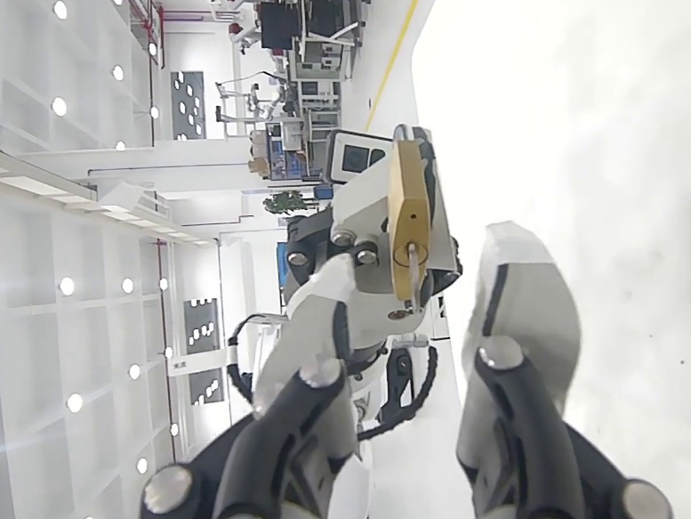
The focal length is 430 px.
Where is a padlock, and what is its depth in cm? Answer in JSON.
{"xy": [412, 201], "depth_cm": 12.7}
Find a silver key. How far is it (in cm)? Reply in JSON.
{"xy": [415, 276], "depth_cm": 14.5}
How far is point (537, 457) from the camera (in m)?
0.07
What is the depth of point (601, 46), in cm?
29.4
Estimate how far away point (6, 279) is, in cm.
348.5
